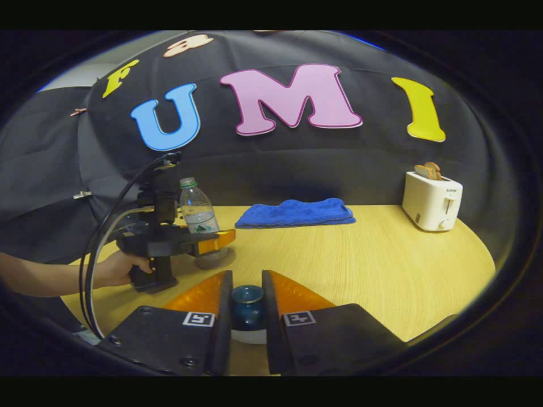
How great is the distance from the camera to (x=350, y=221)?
506mm

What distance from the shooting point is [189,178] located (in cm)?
33.5

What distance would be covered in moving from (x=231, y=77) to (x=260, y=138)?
27.9 centimetres

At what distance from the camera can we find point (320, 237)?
1.512 ft

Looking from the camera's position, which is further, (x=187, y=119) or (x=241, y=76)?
(x=187, y=119)

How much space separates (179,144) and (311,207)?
22.41 inches

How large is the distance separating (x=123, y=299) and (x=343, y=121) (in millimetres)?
799

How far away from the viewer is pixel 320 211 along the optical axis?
0.569m

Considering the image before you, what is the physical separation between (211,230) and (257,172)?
340 millimetres

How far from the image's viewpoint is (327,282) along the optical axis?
30.2cm

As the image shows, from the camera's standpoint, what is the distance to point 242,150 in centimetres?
59.3

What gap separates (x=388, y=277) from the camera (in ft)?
0.890

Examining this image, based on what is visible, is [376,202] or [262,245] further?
[376,202]

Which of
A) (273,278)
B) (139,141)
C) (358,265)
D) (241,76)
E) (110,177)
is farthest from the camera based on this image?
(110,177)

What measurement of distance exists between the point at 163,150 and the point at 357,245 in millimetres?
795

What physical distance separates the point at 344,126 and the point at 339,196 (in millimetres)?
276

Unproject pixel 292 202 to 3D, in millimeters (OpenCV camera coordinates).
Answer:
(77, -4, 647)

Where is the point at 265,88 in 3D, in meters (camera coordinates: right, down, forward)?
(-0.003, -0.413, 0.464)

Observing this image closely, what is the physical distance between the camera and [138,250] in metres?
0.193

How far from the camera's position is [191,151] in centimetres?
62.9

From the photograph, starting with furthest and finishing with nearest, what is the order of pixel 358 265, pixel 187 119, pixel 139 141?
pixel 139 141 > pixel 187 119 > pixel 358 265

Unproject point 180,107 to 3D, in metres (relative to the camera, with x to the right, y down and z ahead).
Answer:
(-0.330, -0.424, 0.535)
